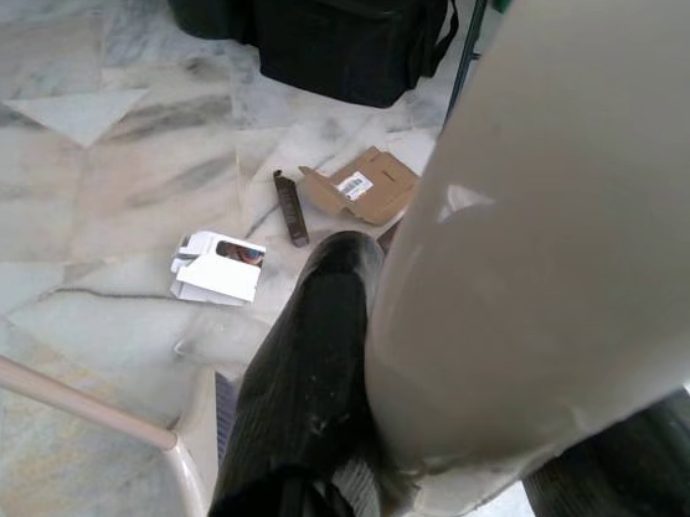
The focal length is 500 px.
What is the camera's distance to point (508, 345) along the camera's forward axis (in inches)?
3.14

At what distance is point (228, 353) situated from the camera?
0.820 m

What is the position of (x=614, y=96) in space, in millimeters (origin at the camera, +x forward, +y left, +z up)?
(60, -33, 20)

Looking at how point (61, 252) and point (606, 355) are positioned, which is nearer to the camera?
point (606, 355)

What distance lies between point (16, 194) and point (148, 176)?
0.241 meters

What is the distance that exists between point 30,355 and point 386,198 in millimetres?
654

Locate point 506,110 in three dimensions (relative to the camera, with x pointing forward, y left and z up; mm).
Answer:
(67, -22, 20)

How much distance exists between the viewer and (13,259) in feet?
2.982

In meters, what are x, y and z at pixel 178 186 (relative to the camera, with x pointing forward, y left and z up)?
(0.996, 0.325, 0.140)

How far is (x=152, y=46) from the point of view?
1236mm

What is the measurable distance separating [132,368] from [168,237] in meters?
0.246

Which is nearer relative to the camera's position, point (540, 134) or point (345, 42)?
point (540, 134)

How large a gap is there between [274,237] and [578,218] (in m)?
0.882

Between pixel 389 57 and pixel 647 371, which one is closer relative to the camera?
pixel 647 371

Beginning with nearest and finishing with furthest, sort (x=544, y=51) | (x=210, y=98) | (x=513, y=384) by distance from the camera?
1. (x=544, y=51)
2. (x=513, y=384)
3. (x=210, y=98)

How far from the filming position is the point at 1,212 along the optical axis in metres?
0.959

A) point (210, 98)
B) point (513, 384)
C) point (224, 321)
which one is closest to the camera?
point (513, 384)

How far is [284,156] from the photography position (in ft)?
3.419

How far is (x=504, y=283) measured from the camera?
7.5 cm

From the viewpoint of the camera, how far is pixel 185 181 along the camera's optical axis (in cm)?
100.2

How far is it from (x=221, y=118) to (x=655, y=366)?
112.1cm

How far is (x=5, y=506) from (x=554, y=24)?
89.1cm

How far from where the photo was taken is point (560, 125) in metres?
0.064
